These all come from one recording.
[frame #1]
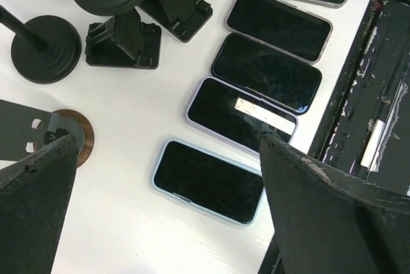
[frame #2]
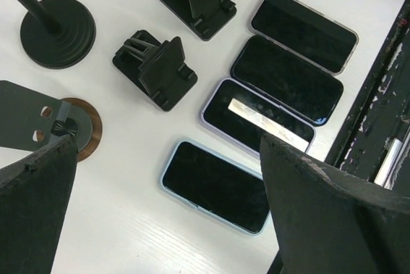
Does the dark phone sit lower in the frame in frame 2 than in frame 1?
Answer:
no
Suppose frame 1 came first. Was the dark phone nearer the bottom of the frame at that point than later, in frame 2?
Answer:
yes
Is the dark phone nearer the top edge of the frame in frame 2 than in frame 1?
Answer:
yes
